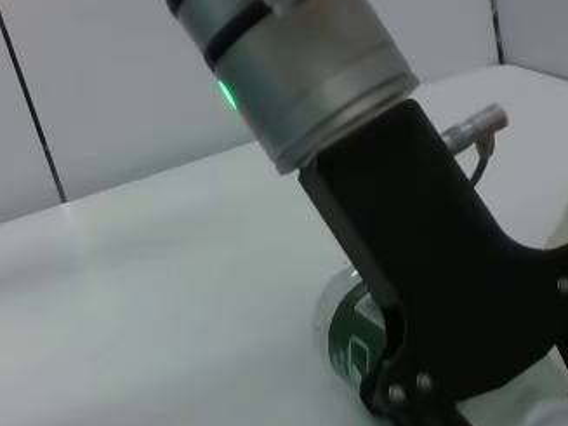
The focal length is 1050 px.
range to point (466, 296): 34.2 centimeters
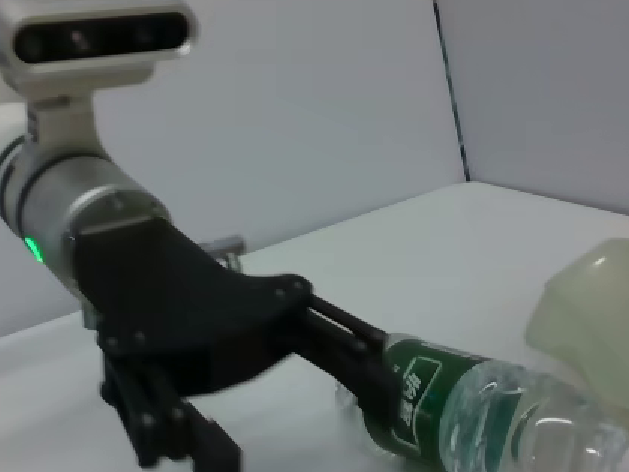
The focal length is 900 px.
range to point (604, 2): 71.2 centimeters
